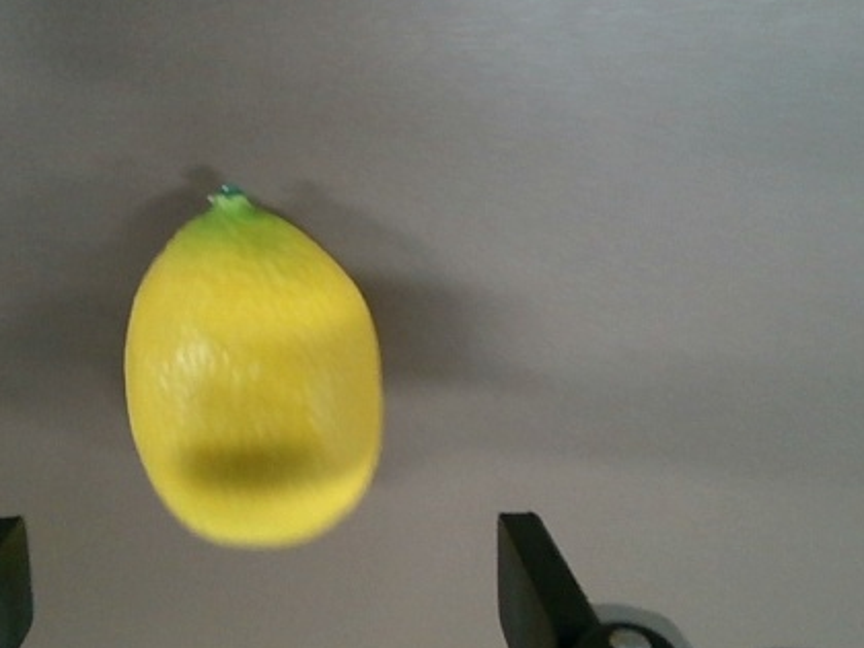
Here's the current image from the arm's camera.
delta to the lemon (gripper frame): 0.5 centimetres to the left, 3.0 centimetres up, 3.8 centimetres forward
